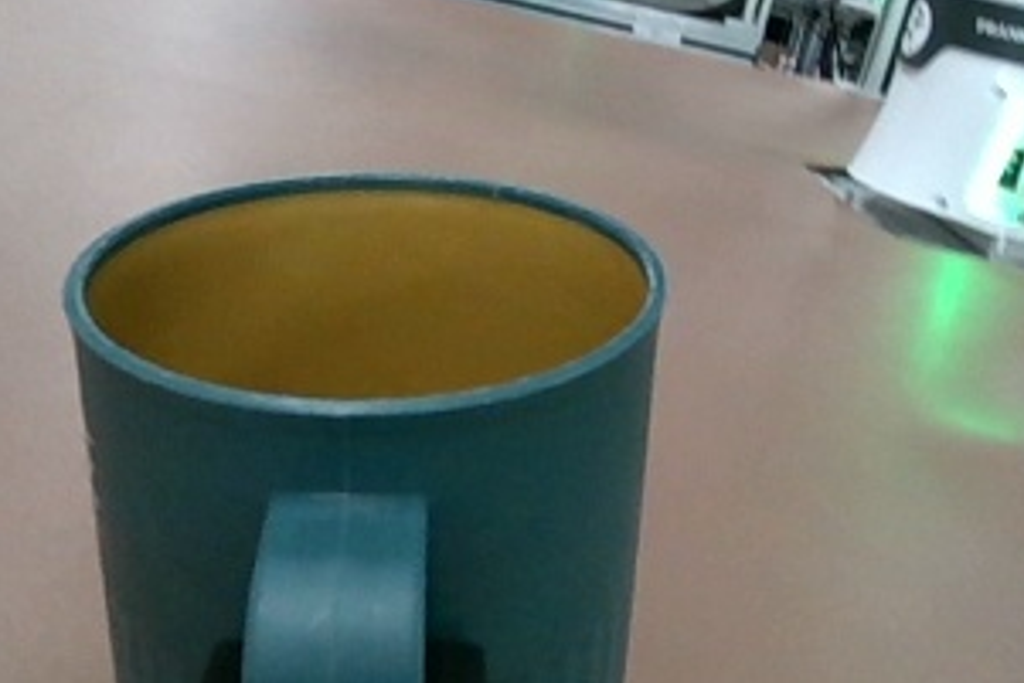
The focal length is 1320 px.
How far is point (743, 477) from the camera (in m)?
0.407
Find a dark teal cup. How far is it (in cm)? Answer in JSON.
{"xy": [423, 470], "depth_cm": 13.8}
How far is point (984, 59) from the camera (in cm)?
84.1
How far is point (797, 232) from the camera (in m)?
0.750
